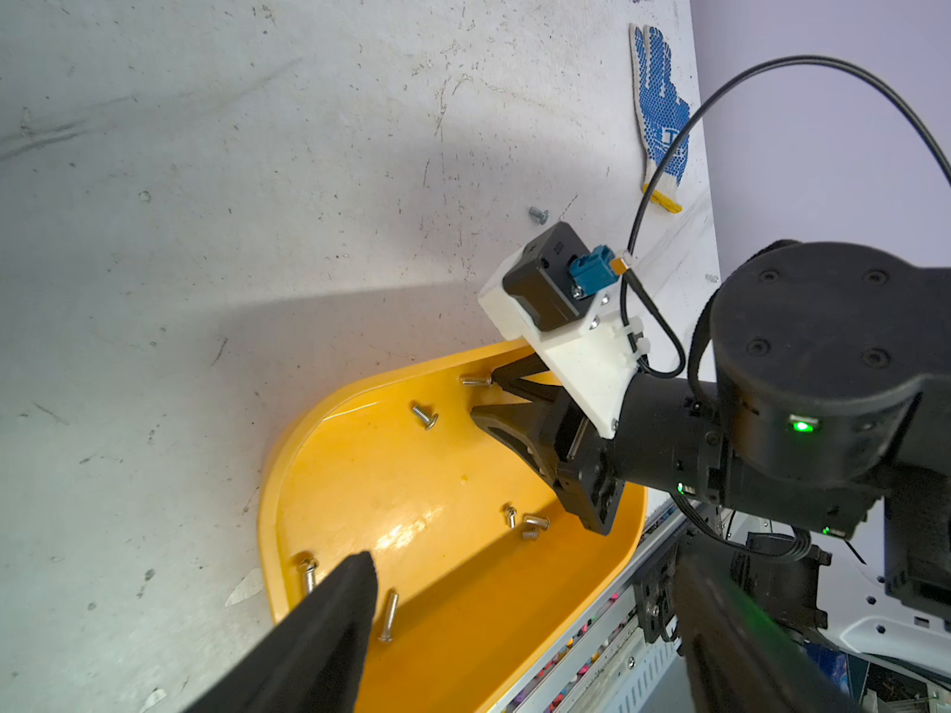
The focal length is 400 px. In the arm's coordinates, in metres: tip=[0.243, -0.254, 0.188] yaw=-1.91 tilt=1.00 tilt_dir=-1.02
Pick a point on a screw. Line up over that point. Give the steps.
Screw: at (393, 595)
Going straight down, the gripper lands at: (315, 515)
Offset right in the picture ~ 0.048 m
Offset up in the picture ~ -0.047 m
Picture right, in the arm's axes = (cos(yaw), sin(yaw)) = (cos(-1.91), sin(-1.91)) = (-0.333, -0.943)
Picture up, in the arm's axes = (-sin(yaw), cos(yaw)) = (0.943, -0.333)
Move = offset right * picture right + offset up * picture up = 0.048 * (-0.333, -0.943) + (-0.047) * (0.943, -0.333) = (-0.060, -0.030) m
Goal = tip + move = (0.243, -0.254) + (-0.060, -0.030) = (0.183, -0.284) m
Length of the move = sqrt((-0.060)**2 + (-0.030)**2) = 0.067 m
Lined up before the move (within 0.02 m)? 0.067 >= 0.02, so no
